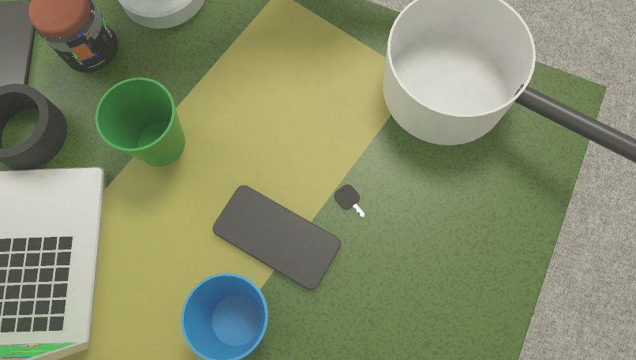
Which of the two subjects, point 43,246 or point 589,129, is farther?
point 43,246

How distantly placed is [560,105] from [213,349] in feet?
1.52

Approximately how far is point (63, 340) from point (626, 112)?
170.9 centimetres

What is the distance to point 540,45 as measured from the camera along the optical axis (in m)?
1.76

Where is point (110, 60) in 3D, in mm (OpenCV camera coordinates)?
(-284, -163, 727)

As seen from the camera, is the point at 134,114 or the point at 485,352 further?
the point at 134,114

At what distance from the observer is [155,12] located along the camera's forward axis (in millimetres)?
718

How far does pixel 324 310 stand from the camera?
629 mm

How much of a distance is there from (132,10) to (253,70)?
182 millimetres

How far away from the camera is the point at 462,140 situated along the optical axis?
67.3 cm

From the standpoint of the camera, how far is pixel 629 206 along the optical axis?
5.237 ft

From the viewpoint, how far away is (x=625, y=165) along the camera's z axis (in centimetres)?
163.4

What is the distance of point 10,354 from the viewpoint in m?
0.53

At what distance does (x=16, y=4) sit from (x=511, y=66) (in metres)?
0.69

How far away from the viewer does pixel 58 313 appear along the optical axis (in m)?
0.62

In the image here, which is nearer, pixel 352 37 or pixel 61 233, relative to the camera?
pixel 61 233

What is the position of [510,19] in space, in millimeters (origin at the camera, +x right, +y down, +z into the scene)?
(232, -194, 643)

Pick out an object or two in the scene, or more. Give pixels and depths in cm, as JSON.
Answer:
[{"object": "cup", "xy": [224, 317], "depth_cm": 62.6}, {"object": "phone", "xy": [7, 43], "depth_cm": 74.2}, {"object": "pot", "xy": [475, 74], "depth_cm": 70.9}, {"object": "jar", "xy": [74, 29], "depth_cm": 64.7}]
